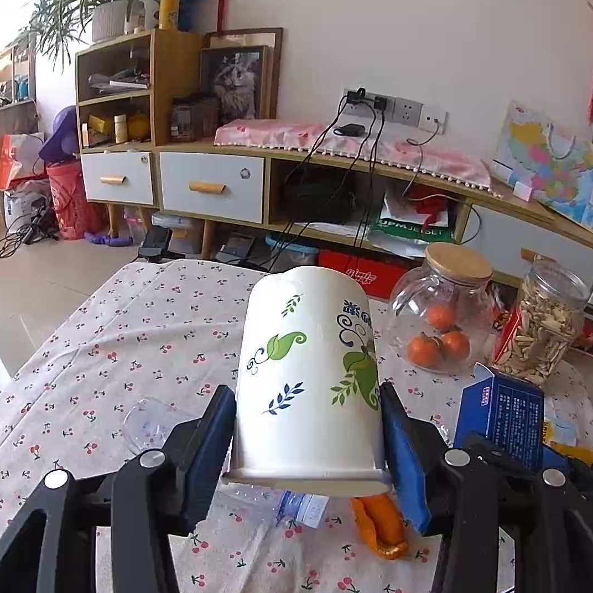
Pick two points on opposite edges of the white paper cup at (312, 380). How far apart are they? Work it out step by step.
Physical span ≈ 4.6 cm
Edges: (237, 375), (378, 386)
Span in the image = sqrt((378 - 237)^2 + (386 - 375)^2) = 141 px
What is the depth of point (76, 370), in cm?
32.9
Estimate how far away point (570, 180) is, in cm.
76.1
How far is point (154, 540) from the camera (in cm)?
5.0
